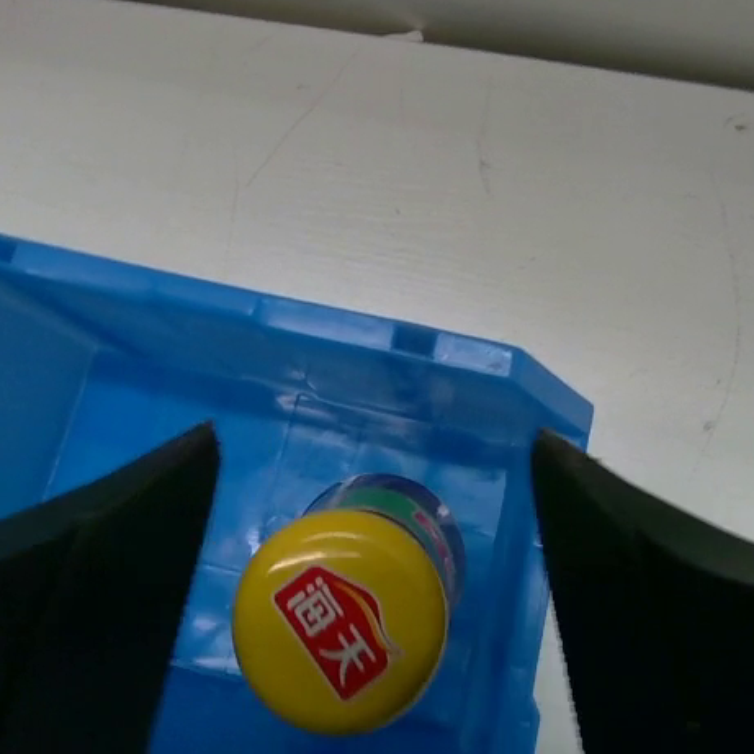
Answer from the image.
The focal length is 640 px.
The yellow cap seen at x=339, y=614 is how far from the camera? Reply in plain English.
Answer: The yellow cap seen at x=339, y=614 lies at roughly 93mm from the camera.
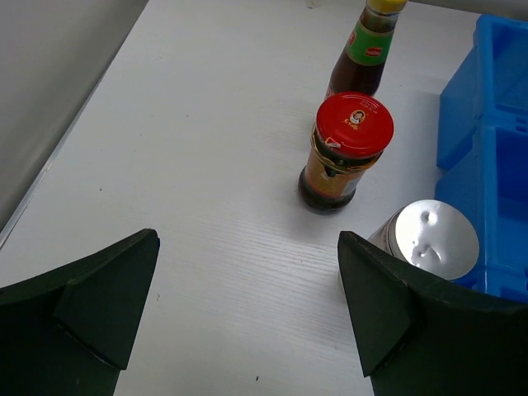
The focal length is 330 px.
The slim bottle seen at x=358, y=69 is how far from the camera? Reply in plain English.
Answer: The slim bottle seen at x=358, y=69 lies at roughly 315mm from the camera.
